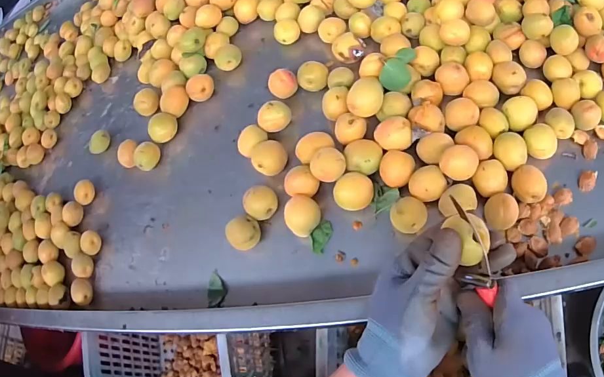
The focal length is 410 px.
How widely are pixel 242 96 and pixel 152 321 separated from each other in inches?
14.15

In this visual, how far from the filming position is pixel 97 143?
65.0 cm

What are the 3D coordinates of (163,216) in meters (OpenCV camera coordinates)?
(-0.209, 0.038, 0.576)

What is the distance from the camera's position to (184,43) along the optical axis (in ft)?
2.131

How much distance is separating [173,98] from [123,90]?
177 mm

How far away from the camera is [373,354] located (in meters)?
0.280

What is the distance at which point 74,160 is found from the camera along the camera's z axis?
2.278 feet

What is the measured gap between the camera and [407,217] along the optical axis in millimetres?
433

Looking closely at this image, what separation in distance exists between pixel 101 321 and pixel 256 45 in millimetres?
491

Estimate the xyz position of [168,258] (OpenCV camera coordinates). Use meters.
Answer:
(-0.194, 0.094, 0.546)

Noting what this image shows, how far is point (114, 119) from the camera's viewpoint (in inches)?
27.29

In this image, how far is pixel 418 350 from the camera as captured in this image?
0.901 ft

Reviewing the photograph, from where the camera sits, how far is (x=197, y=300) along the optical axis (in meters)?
0.507

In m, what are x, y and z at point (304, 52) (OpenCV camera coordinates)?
(-0.005, -0.228, 0.663)

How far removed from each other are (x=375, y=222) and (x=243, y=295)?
0.187 m

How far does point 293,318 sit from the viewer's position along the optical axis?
407mm
